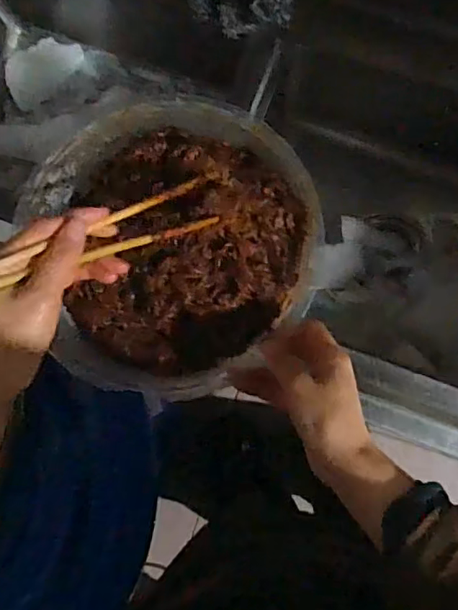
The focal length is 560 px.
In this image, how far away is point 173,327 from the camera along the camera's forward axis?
20.87 inches

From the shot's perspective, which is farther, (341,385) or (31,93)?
(31,93)

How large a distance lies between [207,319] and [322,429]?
0.156m

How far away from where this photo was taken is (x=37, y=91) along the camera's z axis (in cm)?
82.2

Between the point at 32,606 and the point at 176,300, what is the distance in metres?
0.422

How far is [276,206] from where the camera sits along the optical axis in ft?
1.669

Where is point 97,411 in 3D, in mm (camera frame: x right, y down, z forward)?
(-165, 134, 717)

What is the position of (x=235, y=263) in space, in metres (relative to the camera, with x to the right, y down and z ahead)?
(0.006, -0.038, 0.514)

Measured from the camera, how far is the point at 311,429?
419 millimetres

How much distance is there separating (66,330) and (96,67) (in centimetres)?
46.7

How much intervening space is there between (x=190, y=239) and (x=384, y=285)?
39.0 cm

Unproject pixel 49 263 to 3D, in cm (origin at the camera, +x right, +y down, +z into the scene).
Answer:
(-12.3, -2.9, 38.5)

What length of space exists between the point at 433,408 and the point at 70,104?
665 millimetres

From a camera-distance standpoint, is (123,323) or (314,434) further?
(123,323)

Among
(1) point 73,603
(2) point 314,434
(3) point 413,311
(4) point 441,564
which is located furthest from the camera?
(3) point 413,311

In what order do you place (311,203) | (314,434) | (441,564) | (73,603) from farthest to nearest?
(73,603)
(311,203)
(314,434)
(441,564)

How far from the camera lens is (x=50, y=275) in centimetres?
38.3

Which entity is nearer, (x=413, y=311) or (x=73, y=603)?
(x=73, y=603)

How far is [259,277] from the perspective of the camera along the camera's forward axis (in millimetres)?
519

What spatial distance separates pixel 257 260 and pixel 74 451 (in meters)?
0.370

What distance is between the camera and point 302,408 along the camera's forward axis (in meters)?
0.427

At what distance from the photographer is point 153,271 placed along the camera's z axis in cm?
52.4

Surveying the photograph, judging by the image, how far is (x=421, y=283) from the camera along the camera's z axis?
2.578 feet
